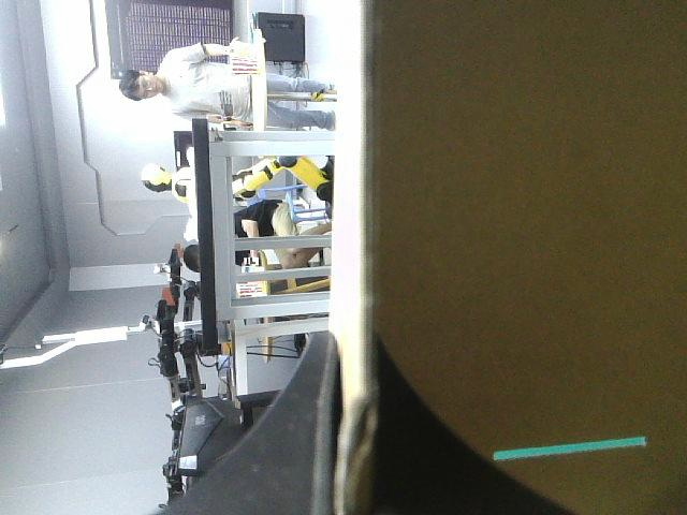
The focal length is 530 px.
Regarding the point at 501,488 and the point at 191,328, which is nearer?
the point at 501,488

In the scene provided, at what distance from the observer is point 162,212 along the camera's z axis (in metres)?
5.261

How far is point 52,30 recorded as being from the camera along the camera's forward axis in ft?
15.050

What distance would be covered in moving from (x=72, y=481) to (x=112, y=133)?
299.7 cm

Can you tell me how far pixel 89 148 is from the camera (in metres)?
4.949

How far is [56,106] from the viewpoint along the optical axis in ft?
15.682

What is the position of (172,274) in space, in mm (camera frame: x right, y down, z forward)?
(-726, 188, 2317)

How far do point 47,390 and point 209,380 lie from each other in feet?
7.966

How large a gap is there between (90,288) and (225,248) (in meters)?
4.296

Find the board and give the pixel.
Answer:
(515, 215)

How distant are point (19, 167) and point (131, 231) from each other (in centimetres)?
109.5

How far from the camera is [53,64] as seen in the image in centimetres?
467.5

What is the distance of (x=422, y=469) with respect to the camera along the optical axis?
0.220 feet

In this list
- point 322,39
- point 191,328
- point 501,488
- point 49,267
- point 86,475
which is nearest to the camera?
point 501,488

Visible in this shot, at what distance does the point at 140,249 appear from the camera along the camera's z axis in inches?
210.62

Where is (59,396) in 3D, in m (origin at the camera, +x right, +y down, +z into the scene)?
(-2.044, 1.212, 3.923)

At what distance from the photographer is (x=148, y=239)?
5.334 m

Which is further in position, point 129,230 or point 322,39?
point 129,230
